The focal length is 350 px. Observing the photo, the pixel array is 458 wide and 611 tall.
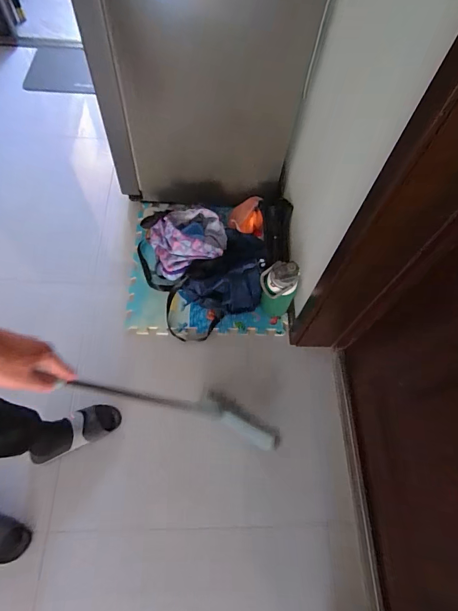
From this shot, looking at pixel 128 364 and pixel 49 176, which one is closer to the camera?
pixel 128 364

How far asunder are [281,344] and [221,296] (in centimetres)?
27.7

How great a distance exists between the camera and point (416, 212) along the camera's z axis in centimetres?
70.4

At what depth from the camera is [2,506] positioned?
97.9 cm

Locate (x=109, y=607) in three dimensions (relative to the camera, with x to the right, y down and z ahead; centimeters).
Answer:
(-45.8, 116.1, 136.2)

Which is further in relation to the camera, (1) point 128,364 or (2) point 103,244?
(2) point 103,244

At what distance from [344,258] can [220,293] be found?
0.468 meters

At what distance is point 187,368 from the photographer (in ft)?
3.932

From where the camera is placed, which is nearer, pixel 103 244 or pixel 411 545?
pixel 411 545

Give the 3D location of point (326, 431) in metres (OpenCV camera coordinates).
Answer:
(0.322, 0.415, 1.168)

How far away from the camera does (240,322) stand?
4.219 feet

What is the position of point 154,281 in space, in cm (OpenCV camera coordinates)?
(-27.9, -9.1, 132.4)

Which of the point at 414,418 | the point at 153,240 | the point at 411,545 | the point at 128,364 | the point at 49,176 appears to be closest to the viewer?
the point at 411,545

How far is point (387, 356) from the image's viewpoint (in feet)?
3.693

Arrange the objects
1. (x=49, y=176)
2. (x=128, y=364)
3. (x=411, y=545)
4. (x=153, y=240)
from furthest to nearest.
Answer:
(x=49, y=176) → (x=153, y=240) → (x=128, y=364) → (x=411, y=545)

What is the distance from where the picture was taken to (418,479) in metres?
1.014

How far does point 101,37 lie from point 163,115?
0.394m

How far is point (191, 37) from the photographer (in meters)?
1.259

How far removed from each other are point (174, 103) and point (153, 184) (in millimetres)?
322

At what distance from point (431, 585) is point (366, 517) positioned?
0.210 m

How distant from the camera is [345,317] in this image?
1098 mm

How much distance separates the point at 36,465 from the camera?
103.3 cm

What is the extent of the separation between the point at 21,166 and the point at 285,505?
2.077 metres
